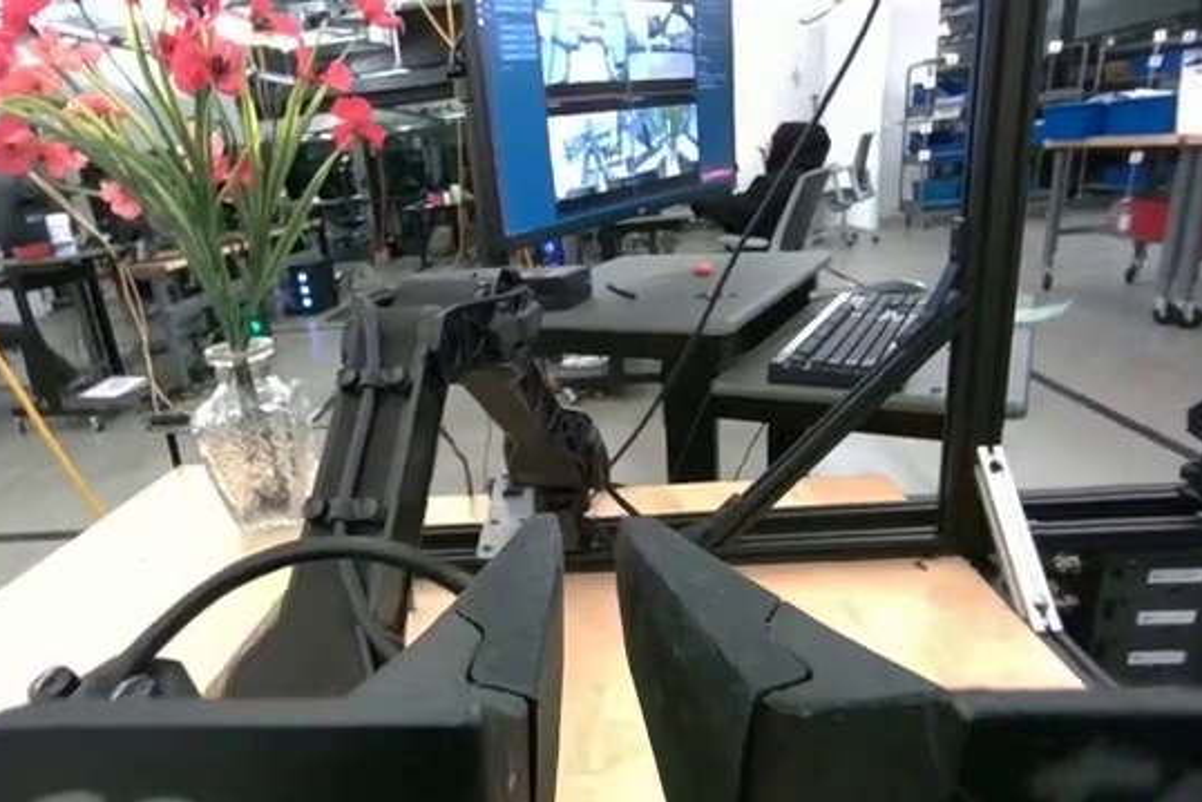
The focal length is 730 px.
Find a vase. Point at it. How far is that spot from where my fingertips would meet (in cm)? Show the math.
Where the fingertips would meet: at (582, 535), depth ≈ 11.0 cm
Vase: at (253, 414), depth ≈ 47.7 cm
Forward = object depth − fingertip depth = 47.7 − 11.0 = 36.7 cm
Right of the fingertips ≈ -18.3 cm
Down from the fingertips ≈ -1.6 cm
Total distance = √(forward² + right² + down²) = √(36.7² + (-18.3)² + (-1.6)²) = 41.0 cm
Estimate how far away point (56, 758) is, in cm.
3.5
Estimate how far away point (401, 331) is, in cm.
34.6
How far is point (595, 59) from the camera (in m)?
1.099
